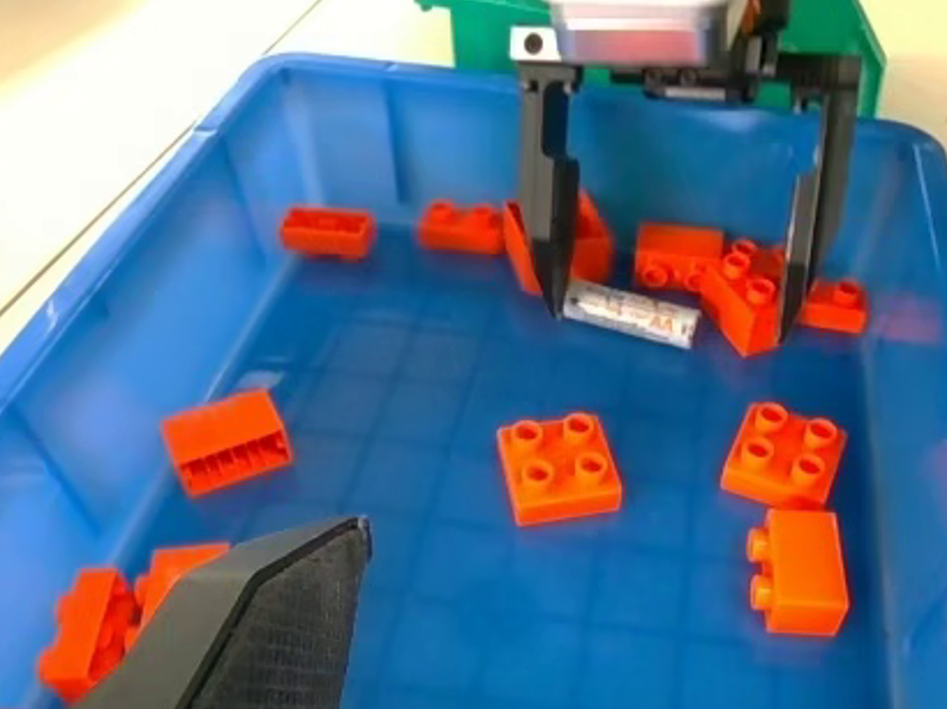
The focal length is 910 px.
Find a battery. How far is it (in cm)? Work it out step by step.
Pixel: (634, 317)
Endpoints: (567, 297), (693, 329)
Size in the image = sqrt((693 - 567)**2 + (329 - 297)**2) = 130 px
Physical size ~ 4.3 cm
Depth = focal length * physical size / size in the image = 910 * 4.3 / 130 = 30.1 cm
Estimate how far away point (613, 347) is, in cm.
29.9
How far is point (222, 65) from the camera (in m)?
0.425
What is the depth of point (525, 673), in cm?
22.5
